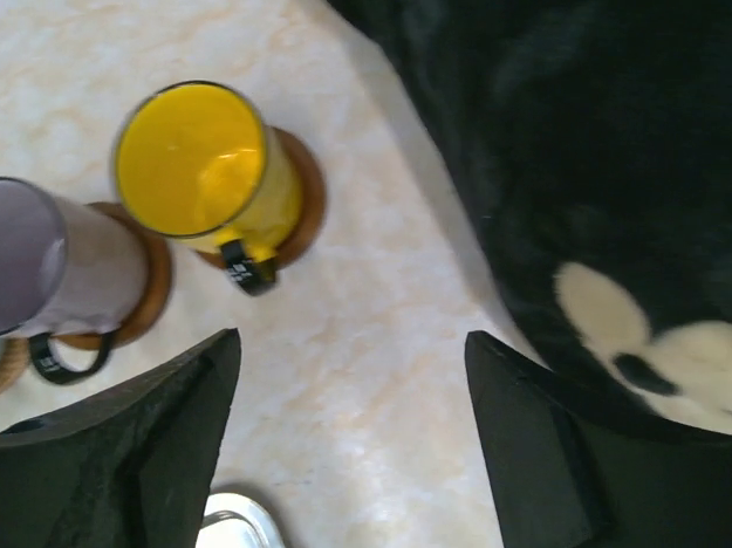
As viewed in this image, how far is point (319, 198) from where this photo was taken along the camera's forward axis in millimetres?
314

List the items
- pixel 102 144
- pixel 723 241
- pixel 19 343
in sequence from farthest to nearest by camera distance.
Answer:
pixel 102 144, pixel 19 343, pixel 723 241

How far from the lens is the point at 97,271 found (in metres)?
0.266

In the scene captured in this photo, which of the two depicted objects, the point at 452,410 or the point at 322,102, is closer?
the point at 452,410

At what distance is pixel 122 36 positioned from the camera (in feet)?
1.202

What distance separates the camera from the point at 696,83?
116 millimetres

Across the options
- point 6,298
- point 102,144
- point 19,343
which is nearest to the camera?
point 6,298

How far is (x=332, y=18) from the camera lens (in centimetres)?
34.5

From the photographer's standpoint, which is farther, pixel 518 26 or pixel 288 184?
pixel 288 184

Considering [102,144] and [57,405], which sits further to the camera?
[102,144]

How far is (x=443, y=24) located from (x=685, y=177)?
0.374 ft

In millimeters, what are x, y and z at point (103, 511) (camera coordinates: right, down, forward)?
(-40, 36, 68)

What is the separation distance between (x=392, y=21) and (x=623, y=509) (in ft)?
0.771

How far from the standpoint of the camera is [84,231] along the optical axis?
10.12 inches

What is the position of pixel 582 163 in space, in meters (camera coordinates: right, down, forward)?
(0.071, -0.036, 0.150)

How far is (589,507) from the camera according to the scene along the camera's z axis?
0.071 m

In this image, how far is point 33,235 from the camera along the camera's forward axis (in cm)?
27.9

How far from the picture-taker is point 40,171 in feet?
1.177

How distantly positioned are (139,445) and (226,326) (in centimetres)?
25.0

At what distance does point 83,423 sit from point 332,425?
0.794ft

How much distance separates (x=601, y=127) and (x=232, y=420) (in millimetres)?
280

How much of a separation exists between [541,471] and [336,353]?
22.9 centimetres

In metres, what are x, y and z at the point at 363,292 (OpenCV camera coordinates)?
(-0.002, 0.012, 0.315)
